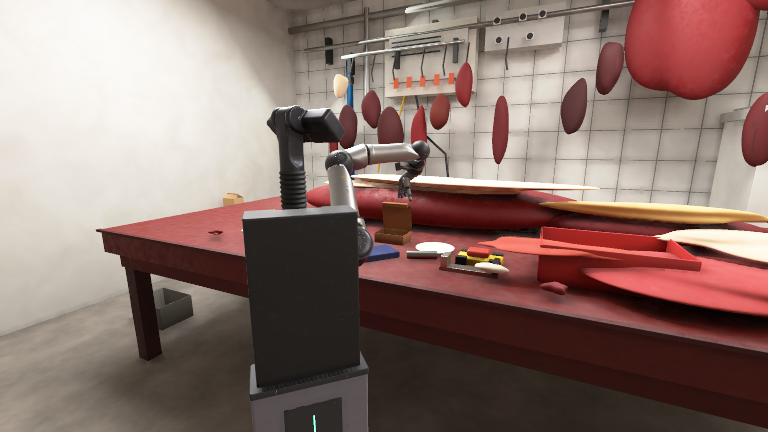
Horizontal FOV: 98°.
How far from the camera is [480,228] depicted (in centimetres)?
186.6

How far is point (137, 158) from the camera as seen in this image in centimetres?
314.9

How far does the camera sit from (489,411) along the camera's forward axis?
1.74 metres

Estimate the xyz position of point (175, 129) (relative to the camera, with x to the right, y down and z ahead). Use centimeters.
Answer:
(-213.0, -88.4, 344.8)

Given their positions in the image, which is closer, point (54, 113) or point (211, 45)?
point (54, 113)

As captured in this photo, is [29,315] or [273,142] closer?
[29,315]

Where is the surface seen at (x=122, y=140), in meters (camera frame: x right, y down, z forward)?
(-2.344, -0.677, 3.025)

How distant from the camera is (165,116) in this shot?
3347 millimetres

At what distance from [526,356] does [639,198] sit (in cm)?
328.5

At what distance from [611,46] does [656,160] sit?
4.078 feet

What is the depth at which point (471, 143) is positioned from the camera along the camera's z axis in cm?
409.5

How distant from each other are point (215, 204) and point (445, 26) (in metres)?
3.33

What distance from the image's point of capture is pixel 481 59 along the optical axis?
387.8 cm

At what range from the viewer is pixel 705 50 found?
8.491 feet

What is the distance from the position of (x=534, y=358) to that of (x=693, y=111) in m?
3.52

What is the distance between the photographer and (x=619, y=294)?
3.628 feet

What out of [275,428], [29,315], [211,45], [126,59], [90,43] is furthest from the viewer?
[211,45]

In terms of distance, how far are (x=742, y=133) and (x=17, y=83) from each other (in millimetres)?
5357

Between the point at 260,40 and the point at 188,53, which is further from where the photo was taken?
the point at 260,40

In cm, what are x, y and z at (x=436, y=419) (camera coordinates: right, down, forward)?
(26.2, 101.7, 168.6)

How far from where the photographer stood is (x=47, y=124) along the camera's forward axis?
100.89 inches

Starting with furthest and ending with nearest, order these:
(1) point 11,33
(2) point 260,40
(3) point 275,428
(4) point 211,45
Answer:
1. (2) point 260,40
2. (4) point 211,45
3. (1) point 11,33
4. (3) point 275,428

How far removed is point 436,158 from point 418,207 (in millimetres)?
2555
